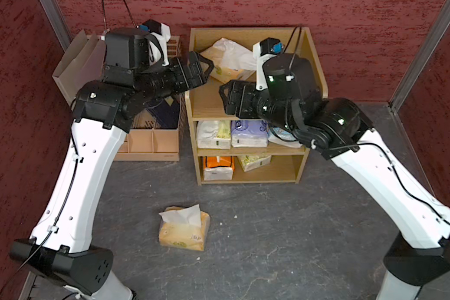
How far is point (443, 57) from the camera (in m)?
1.005
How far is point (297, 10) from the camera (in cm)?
97.3
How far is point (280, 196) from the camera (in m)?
0.982
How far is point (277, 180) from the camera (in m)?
0.995
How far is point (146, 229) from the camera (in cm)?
91.2
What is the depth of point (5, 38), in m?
0.777
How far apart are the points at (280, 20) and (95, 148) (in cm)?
75.2
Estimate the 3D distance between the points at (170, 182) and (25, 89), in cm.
48.4
